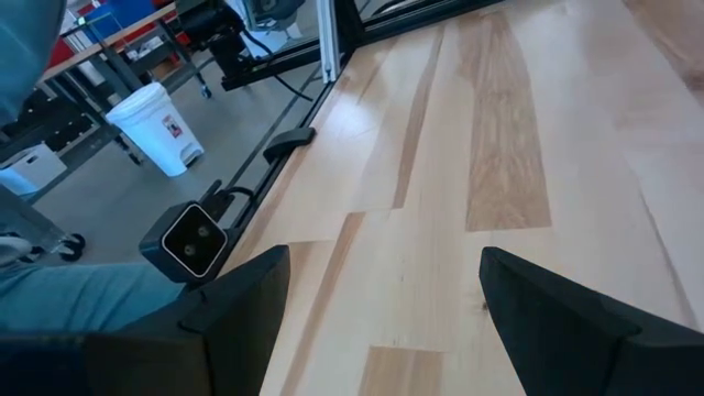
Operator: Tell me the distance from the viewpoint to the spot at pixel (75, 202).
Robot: Approximately 325.5 cm
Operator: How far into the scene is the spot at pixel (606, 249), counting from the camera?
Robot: Approximately 17.1 cm
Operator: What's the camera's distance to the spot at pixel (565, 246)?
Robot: Approximately 18.1 cm
